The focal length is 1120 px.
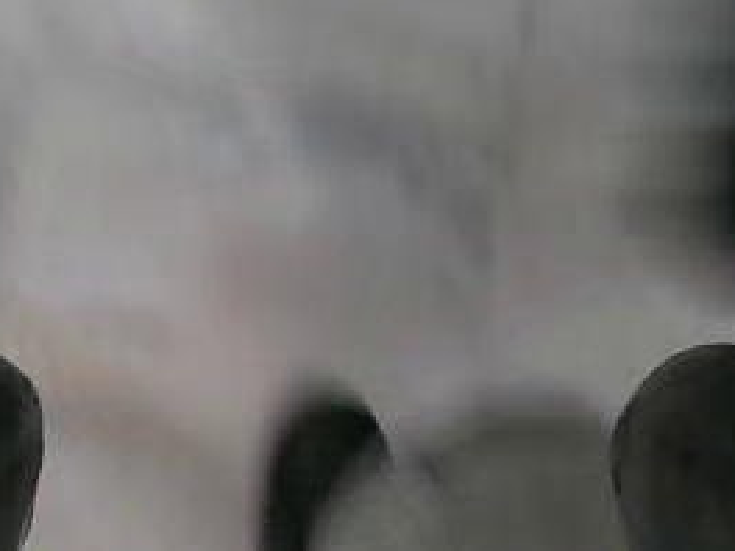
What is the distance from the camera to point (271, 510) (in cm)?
58.5

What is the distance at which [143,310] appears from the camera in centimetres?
59.9

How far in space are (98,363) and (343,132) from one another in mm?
186

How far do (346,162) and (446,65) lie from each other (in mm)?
81

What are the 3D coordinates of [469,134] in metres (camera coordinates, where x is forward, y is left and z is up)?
(0.646, -0.056, 0.077)

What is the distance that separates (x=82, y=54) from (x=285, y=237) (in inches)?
5.92

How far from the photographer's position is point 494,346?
0.63 m

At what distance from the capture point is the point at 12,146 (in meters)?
0.60

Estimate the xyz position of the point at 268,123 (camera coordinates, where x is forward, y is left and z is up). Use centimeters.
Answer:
(62.8, 5.5, 8.3)

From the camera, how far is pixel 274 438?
59.8 centimetres

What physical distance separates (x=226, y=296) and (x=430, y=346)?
11.4 cm

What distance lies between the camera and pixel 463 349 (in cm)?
62.4

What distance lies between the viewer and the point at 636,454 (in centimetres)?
10.5

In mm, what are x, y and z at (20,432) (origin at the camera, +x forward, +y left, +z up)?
(92, 29, -13)

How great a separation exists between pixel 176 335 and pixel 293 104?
0.14 meters

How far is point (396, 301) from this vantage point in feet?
2.04

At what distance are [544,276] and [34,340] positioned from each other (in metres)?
0.28

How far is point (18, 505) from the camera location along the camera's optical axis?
0.09m
